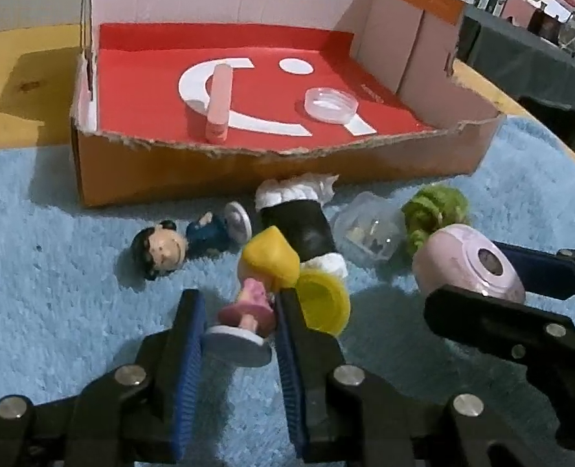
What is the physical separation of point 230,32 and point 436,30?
0.188 meters

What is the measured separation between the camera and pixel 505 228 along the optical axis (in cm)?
24.7

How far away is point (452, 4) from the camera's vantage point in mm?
264

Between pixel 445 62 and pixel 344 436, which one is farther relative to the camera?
pixel 445 62

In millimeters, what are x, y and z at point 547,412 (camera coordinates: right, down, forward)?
(131, 90, 151)

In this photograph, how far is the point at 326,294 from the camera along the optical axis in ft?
0.500

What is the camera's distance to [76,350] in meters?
0.129

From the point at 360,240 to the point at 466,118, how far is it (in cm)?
16.5

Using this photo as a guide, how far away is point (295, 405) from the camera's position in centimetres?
7.8

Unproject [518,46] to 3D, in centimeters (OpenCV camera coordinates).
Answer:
(66.2, -49.3, 88.1)

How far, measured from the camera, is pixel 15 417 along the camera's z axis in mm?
58

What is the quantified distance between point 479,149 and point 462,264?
161 millimetres

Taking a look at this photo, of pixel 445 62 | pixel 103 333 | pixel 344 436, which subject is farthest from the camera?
pixel 445 62

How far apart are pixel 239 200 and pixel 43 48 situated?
0.288m

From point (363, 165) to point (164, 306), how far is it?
5.09 inches

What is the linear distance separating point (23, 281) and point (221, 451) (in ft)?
0.348

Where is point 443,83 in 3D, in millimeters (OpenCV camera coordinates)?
(135, -123, 302)

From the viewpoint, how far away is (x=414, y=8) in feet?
1.007

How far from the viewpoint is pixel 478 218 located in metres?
0.247

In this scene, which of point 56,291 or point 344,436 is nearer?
point 344,436

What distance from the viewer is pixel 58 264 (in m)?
0.151

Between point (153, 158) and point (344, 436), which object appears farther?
point (153, 158)

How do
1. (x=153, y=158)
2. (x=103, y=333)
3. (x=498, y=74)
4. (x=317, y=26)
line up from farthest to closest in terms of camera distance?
1. (x=498, y=74)
2. (x=317, y=26)
3. (x=153, y=158)
4. (x=103, y=333)
